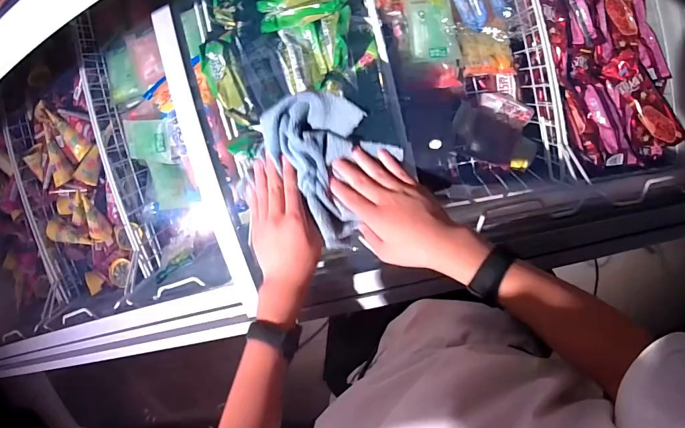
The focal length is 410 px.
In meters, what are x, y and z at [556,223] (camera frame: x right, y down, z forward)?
(0.321, 0.005, 0.565)

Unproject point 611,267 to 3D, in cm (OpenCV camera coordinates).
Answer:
(98.1, 15.8, 127.0)

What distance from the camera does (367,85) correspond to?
66.9cm

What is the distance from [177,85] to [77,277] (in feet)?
2.058

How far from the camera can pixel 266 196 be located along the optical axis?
1.704ft

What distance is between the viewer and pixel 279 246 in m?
0.499

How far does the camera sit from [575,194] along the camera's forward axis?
0.557 metres

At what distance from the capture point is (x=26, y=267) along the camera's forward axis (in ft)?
2.912

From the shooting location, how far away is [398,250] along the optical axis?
1.549ft

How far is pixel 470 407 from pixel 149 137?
0.695 m

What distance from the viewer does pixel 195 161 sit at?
537 mm

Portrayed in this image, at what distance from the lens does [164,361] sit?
6.553 ft

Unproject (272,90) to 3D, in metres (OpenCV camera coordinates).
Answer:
(-0.118, -0.212, 0.675)

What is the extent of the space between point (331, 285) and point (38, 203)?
0.787 meters

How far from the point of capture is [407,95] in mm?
724
